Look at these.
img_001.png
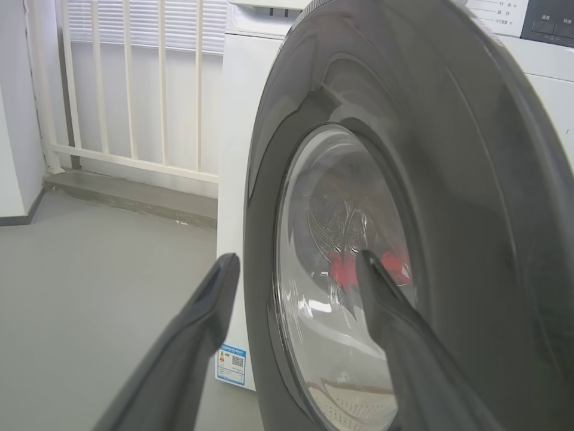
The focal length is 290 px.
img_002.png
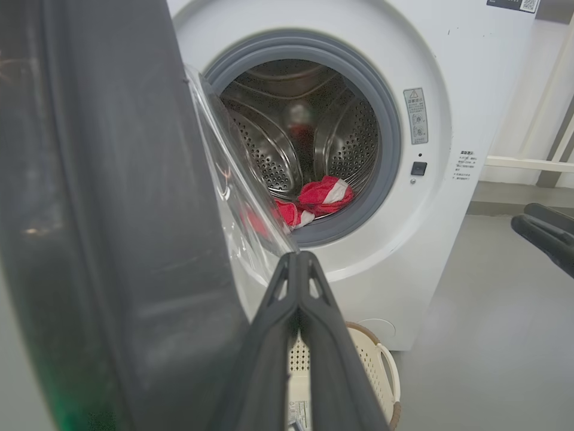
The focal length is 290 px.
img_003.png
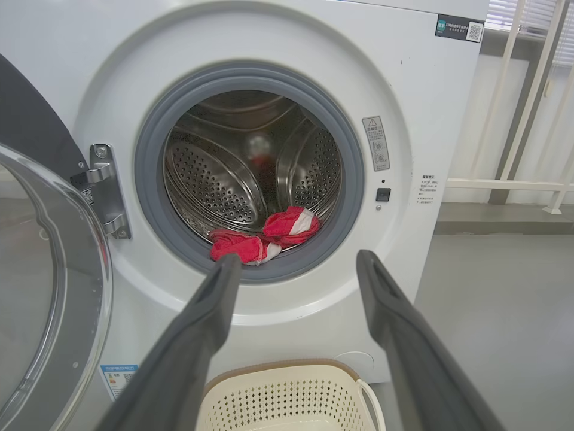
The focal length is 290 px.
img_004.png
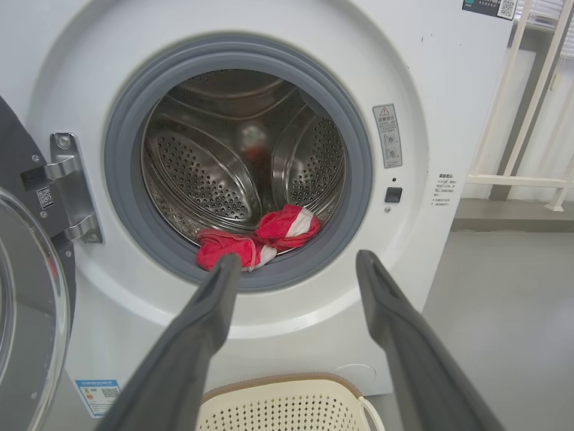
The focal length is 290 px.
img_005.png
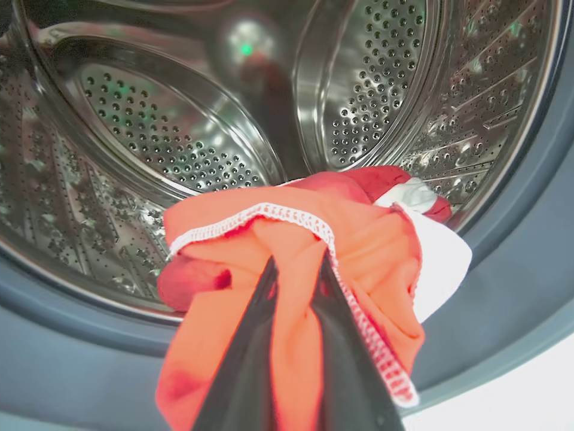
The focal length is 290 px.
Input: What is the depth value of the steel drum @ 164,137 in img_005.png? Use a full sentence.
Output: The steel drum @ 164,137 in img_005.png lies at roughly 0.40 m from the camera.
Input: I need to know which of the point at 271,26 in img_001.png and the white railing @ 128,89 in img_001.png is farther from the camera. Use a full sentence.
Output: For the point at 271,26 in img_001.png versus the white railing @ 128,89 in img_001.png, the deeper object is the white railing @ 128,89 in img_001.png.
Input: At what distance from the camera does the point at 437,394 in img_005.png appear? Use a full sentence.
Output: Measured from the camera, the point at 437,394 in img_005.png is 0.16 m away.
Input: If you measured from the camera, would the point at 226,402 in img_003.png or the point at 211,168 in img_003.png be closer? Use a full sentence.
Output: Comparing the point at 226,402 in img_003.png with the point at 211,168 in img_003.png, the nearer to the camera is the point at 226,402 in img_003.png.
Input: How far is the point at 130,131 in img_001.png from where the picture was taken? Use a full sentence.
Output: The estimated depth of the point at 130,131 in img_001.png from the camera is 1.23 m.
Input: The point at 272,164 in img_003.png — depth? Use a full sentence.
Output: From the lens, the point at 272,164 in img_003.png is about 0.77 m away.
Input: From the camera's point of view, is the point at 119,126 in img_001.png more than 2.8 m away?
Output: No
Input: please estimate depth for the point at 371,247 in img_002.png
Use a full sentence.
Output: Looking through the camera, the point at 371,247 in img_002.png is about 0.51 m away.
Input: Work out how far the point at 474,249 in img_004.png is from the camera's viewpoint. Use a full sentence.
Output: The point at 474,249 in img_004.png has a depth from the camera of 1.09 m.
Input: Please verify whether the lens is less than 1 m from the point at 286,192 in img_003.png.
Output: Yes
